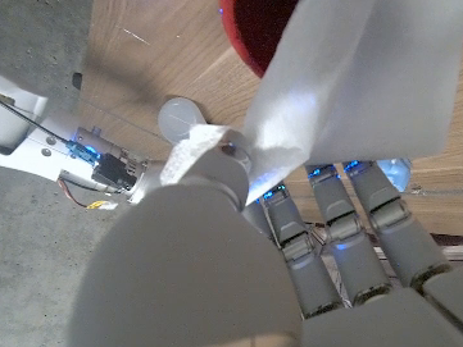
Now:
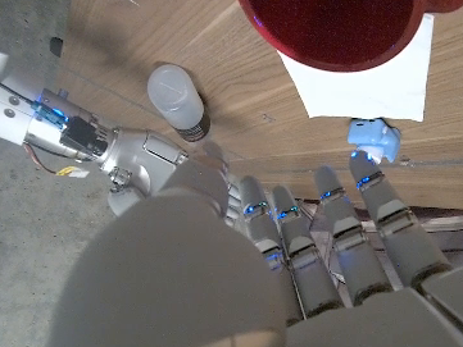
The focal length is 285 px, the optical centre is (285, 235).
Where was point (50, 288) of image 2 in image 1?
[62, 310]
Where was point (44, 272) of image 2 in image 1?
[56, 294]
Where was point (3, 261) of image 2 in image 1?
[18, 283]
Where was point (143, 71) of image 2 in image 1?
[155, 103]
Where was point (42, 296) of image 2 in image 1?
[54, 318]
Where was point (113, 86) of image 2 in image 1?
[129, 116]
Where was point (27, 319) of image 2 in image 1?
[38, 341]
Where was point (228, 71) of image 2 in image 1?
[237, 103]
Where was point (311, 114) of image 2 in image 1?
hidden
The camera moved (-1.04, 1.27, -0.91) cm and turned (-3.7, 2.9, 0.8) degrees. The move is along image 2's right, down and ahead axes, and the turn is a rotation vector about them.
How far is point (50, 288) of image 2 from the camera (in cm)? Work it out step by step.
Same point in image 1: (62, 310)
Lens distortion: small, but non-square pixels can throw off triangulation
Estimated depth ≈ 61.9 cm
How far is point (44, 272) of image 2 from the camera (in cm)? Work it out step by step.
Same point in image 1: (56, 294)
Lens distortion: small, but non-square pixels can throw off triangulation
Estimated depth ≈ 60.7 cm
